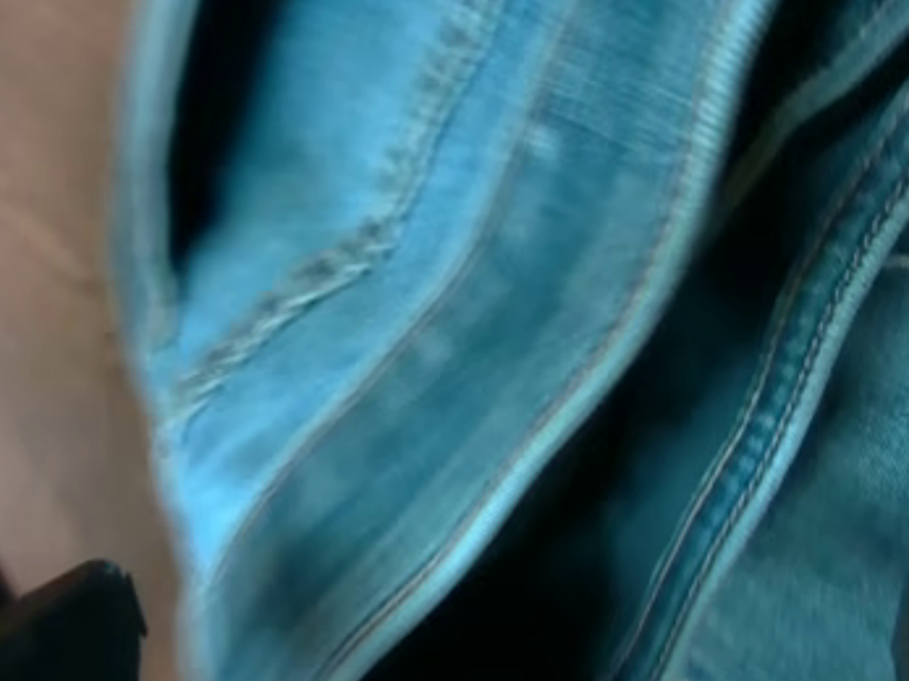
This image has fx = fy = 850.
Query: How much more must the gripper move forward for its fingers to be level with the jeans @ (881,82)?
Result: approximately 0.068 m
Query: What lateral offset do the fingertips have to make up to be aligned with the jeans?
Result: right by 0.059 m
Query: In the wrist camera's image, what's the vertical gap between the jeans and the gripper's pointing direction?
Result: up by 0.046 m
